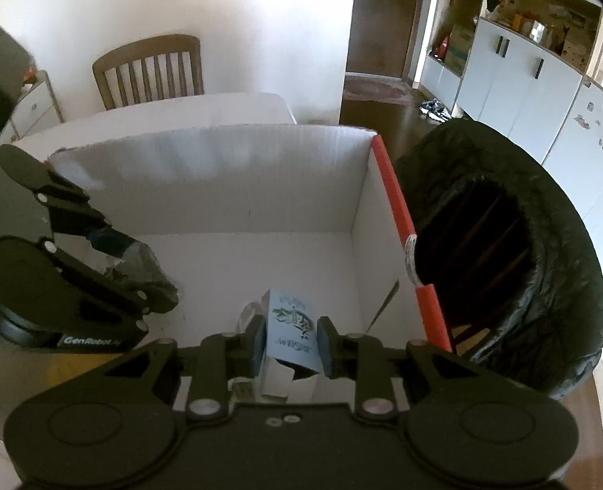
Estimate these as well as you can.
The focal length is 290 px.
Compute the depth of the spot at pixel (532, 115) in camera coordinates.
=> 992 mm
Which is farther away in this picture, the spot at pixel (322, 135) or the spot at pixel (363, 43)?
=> the spot at pixel (363, 43)
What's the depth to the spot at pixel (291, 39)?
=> 815 mm
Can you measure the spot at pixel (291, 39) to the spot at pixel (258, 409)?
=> 1054 mm
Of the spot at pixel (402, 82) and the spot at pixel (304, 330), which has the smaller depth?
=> the spot at pixel (304, 330)
